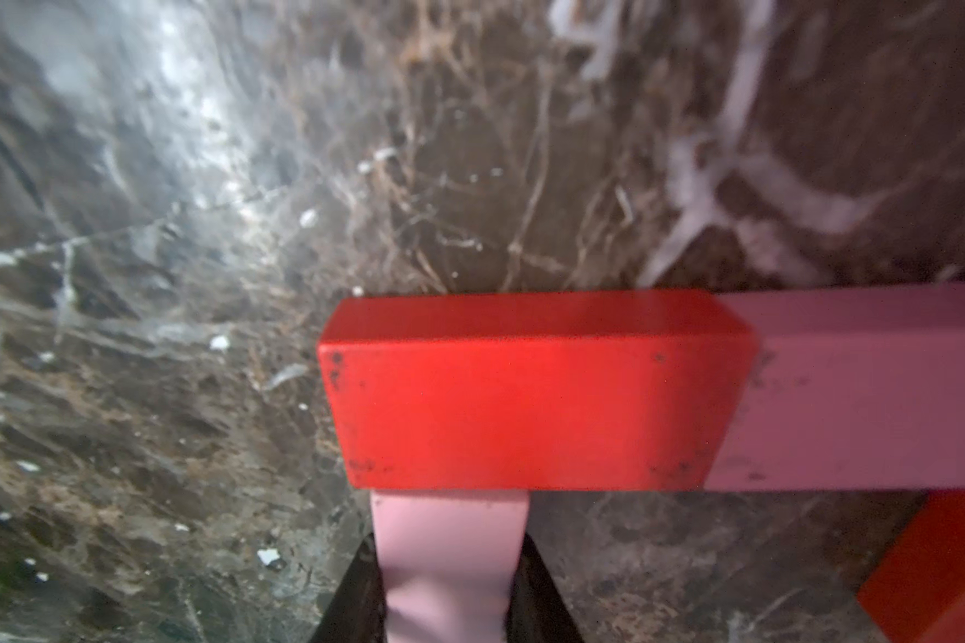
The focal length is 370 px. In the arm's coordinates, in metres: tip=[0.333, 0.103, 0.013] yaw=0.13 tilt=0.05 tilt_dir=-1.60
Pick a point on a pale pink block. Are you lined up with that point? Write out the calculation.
Pale pink block: pixel (450, 599)
Spot straight below the gripper: (443, 549)
Offset right in the image ≈ 0.002 m
Offset up in the image ≈ 0.005 m (as if seen from straight overhead; perspective puts the point's pixel below the landing spot)
Image right, in the arm's axes = (cos(yaw), sin(yaw)) = (cos(0.13), sin(0.13)) = (0.992, 0.130)
Image up, in the arm's axes = (-sin(yaw), cos(yaw)) = (-0.130, 0.992)
Move = offset right · image right + offset up · image up = 0.002 · (0.992, 0.130) + 0.005 · (-0.130, 0.992) = (0.001, 0.005) m
Target = tip + move = (0.333, 0.103) + (0.001, 0.005) = (0.334, 0.108) m
Distance to move = √(0.001² + 0.005²) = 0.005 m
Lined up (within 0.02 m)? 0.005 < 0.02, so yes
